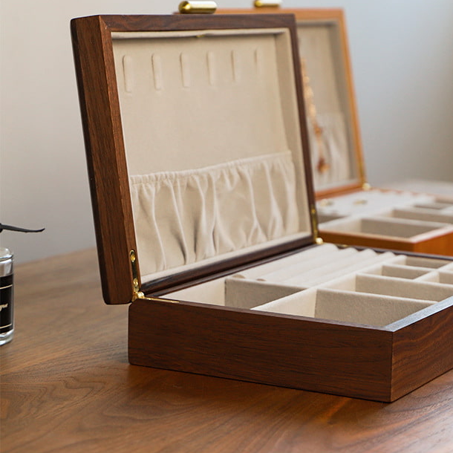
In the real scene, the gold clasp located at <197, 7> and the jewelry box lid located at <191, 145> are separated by 88 mm, point to point.
